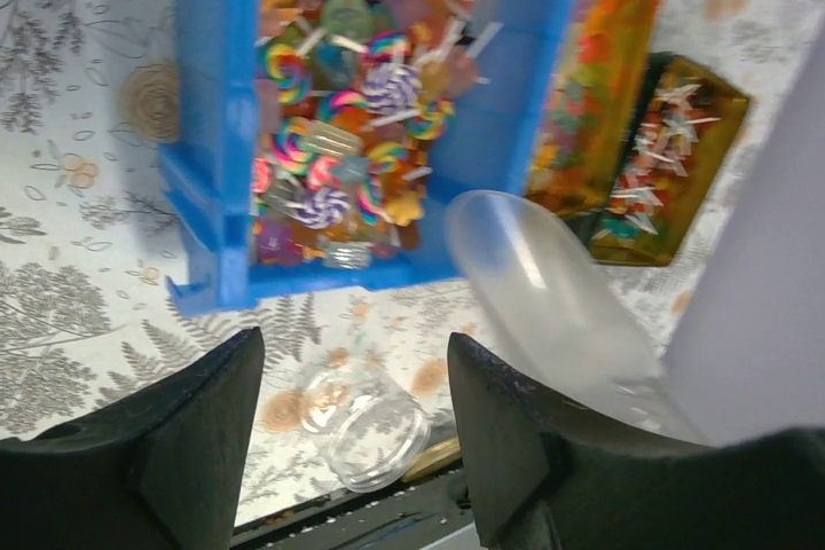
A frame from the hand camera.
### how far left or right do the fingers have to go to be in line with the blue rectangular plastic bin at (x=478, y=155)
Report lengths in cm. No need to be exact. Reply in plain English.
The lateral move that lines the hand up with the blue rectangular plastic bin is 6 cm right.

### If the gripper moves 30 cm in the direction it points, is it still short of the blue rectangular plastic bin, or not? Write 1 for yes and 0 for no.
0

